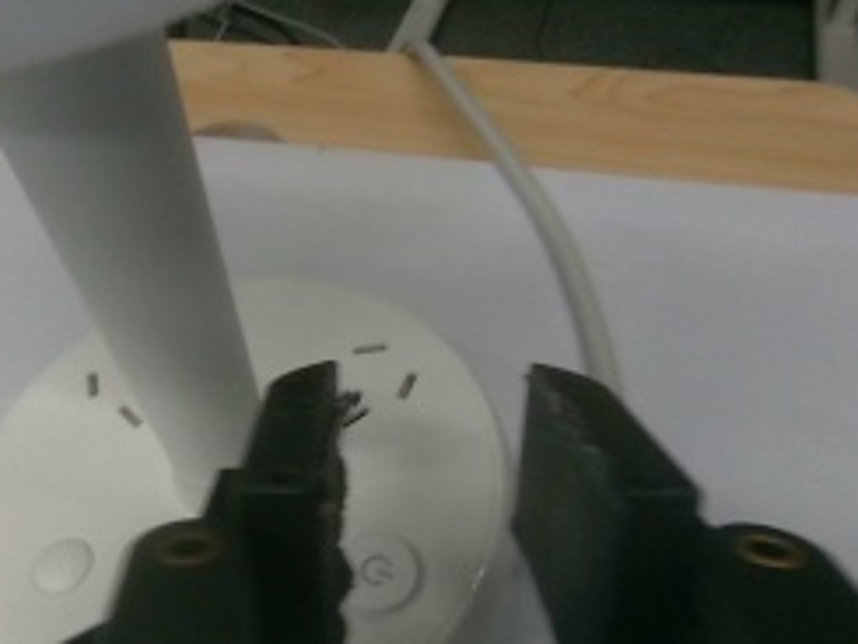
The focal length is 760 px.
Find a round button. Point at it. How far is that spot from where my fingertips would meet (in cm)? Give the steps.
Where the fingertips would meet: at (416, 432), depth ≈ 11.2 cm
Round button: at (379, 554), depth ≈ 15.0 cm
Forward = object depth − fingertip depth = 15.0 − 11.2 = 3.8 cm
Right of the fingertips ≈ -0.4 cm
Down from the fingertips ≈ 2.6 cm
Distance = √(forward² + right² + down²) = √(3.8² + (-0.4)² + 2.6²) = 4.6 cm
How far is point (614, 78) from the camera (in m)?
0.333
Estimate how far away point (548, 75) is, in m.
0.338
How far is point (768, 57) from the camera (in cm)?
145.7
